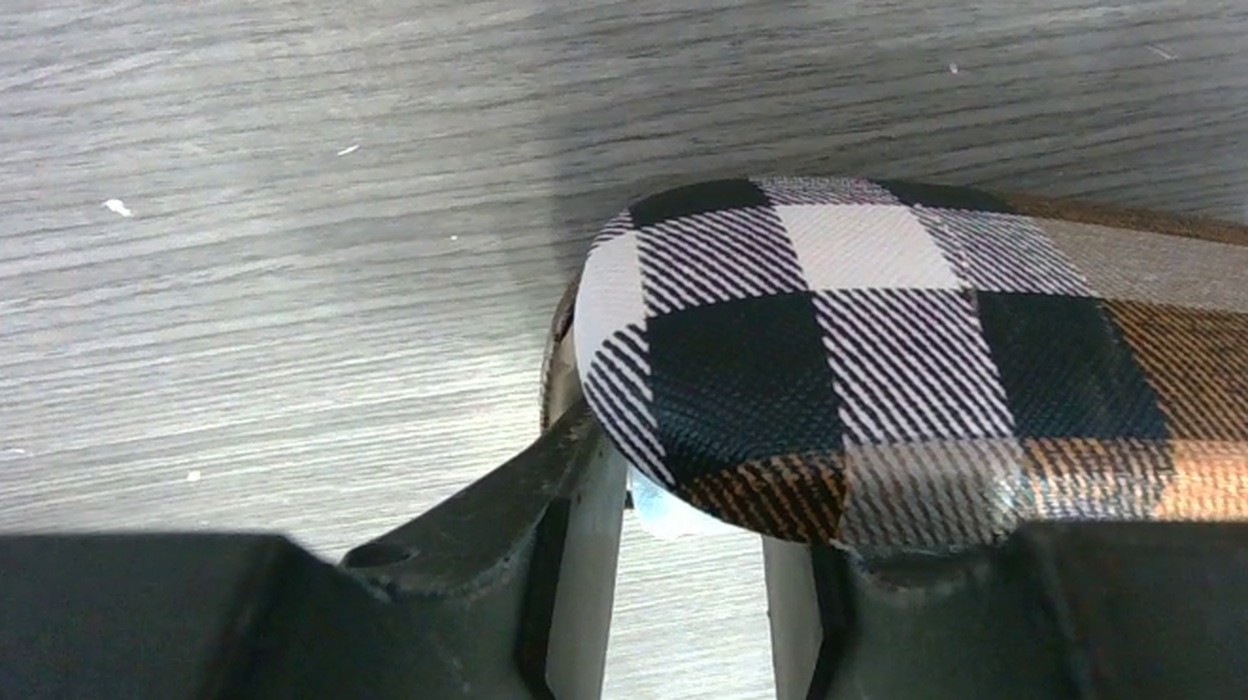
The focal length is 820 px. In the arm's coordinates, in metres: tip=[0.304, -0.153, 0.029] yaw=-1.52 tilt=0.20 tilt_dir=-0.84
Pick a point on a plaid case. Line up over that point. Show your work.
Plaid case: at (903, 363)
Going straight down, the gripper lands at: (674, 336)
Error right in the image ≈ 0.019 m
Error up in the image ≈ 0.047 m (measured in the arm's xy plane; from this camera angle, the point appears below the landing spot)
Image right, in the arm's axes = (cos(yaw), sin(yaw)) = (cos(-1.52), sin(-1.52)) = (0.051, -0.999)
Image up, in the arm's axes = (-sin(yaw), cos(yaw)) = (0.999, 0.051)
Move = error right × image right + error up × image up = 0.019 × (0.051, -0.999) + 0.047 × (0.999, 0.051) = (0.048, -0.017) m
New position = tip + move = (0.304, -0.153) + (0.048, -0.017) = (0.352, -0.170) m
Distance to move = √(0.048² + (-0.017)²) = 0.051 m
Lined up already (within 0.02 m)? 0.051 ≥ 0.02, so no
